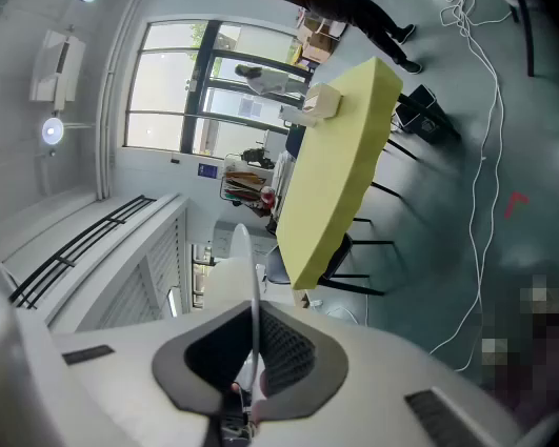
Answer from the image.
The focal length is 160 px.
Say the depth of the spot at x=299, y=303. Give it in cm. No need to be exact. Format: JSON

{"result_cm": 239}

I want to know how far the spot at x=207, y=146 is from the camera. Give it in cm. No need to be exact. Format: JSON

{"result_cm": 336}

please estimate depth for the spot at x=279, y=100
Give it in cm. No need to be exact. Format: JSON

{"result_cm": 315}

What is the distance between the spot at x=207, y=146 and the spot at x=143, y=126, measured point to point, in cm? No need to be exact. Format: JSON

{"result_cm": 183}

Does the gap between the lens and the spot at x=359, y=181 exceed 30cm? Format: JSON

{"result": true}

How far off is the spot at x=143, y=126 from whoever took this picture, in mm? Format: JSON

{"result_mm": 2749}

